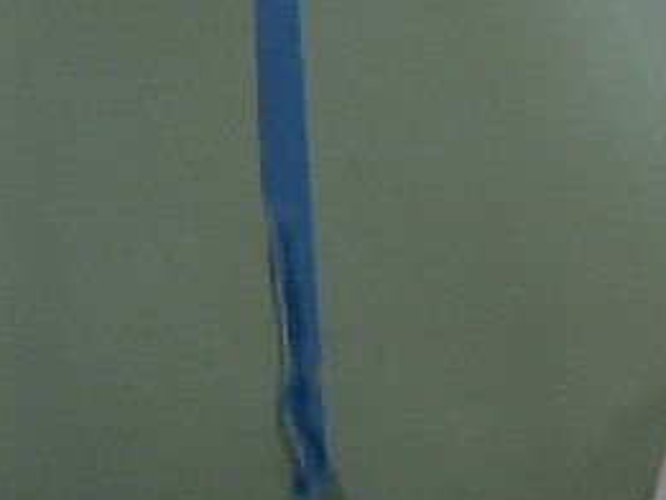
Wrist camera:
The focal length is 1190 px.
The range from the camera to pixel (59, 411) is 0.234 meters.
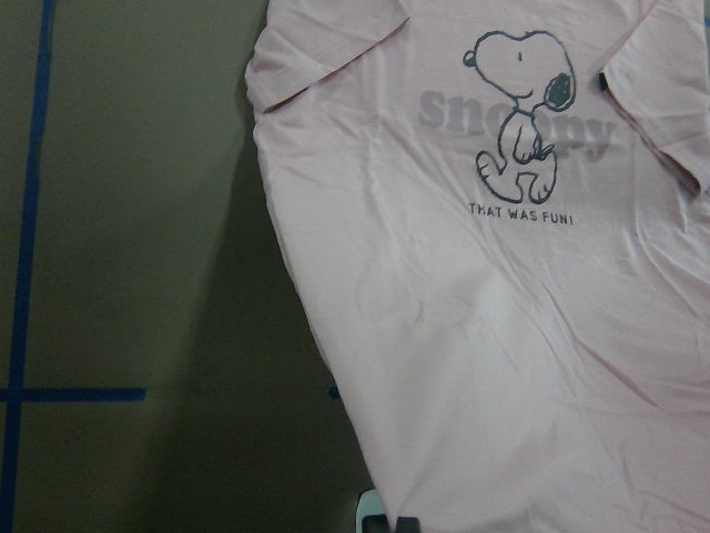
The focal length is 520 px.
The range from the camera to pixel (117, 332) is 0.397 meters.
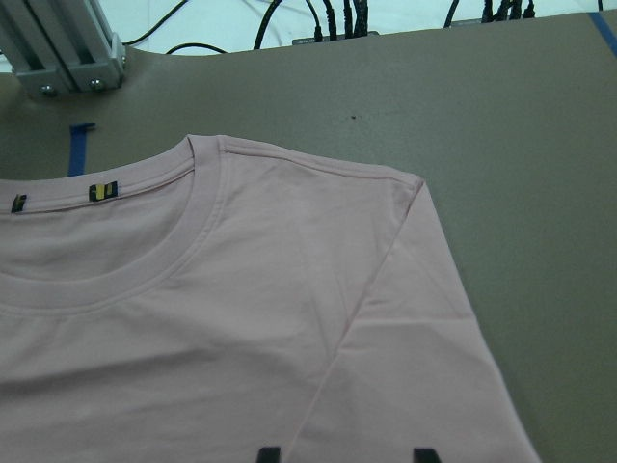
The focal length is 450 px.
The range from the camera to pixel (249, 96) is 0.318 meters.
